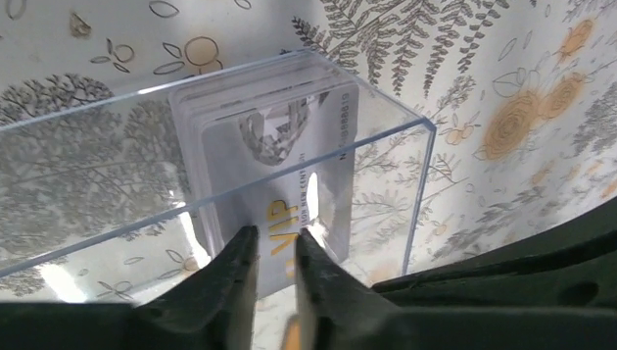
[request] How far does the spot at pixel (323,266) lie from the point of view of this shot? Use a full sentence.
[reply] The distance from the camera to the spot at pixel (323,266) is 10.5 centimetres.
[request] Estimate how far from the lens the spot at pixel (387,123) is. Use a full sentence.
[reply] From the viewpoint of this photo, the spot at pixel (387,123) is 19.9 centimetres away.
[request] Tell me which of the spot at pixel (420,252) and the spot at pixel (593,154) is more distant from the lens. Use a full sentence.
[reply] Between the spot at pixel (420,252) and the spot at pixel (593,154), the object deeper in the scene is the spot at pixel (593,154).
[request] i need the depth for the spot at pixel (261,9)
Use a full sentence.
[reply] The distance from the camera to the spot at pixel (261,9) is 14.0 centimetres.
